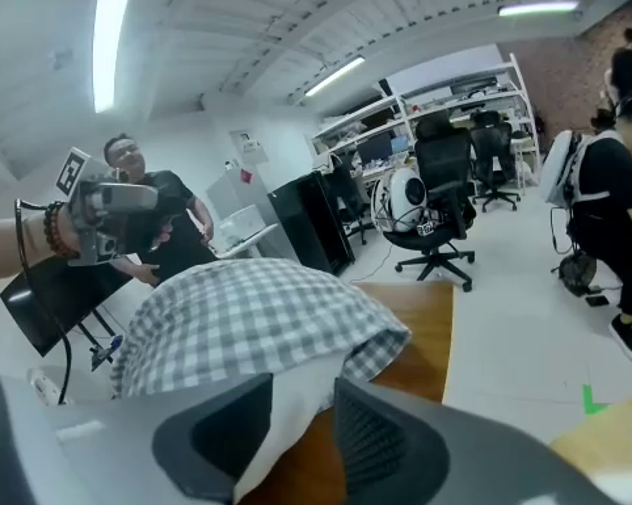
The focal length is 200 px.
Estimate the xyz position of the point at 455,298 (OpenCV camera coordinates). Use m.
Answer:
(0.859, 0.262, 1.073)

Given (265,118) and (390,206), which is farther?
(265,118)

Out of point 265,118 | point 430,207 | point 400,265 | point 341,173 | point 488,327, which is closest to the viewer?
point 488,327

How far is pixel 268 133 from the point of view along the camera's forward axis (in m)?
2.991

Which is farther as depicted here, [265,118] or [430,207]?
[265,118]

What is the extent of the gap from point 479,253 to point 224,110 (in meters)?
3.502

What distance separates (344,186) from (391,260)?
96.3cm

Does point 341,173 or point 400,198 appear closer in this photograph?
point 400,198

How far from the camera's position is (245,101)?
2768 millimetres

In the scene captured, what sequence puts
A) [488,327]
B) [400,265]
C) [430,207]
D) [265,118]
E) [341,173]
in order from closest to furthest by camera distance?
[488,327] < [430,207] < [400,265] < [341,173] < [265,118]

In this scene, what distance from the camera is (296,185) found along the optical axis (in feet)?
5.439

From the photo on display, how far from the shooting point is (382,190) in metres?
1.295

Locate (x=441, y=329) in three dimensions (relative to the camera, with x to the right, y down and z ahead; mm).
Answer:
(173, 102, 238)

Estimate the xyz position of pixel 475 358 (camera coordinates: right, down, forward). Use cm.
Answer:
(73.3, 46.0, 69.8)

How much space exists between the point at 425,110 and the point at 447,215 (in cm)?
253.2

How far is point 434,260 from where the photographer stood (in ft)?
4.280

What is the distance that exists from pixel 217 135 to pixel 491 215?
11.194ft

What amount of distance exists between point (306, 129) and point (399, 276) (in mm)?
3505

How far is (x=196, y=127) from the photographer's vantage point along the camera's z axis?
2.226 m

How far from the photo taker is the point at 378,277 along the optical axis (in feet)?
5.413

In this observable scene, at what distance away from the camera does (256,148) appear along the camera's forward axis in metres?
2.774

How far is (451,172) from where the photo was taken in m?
1.099

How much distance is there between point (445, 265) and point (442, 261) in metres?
0.034
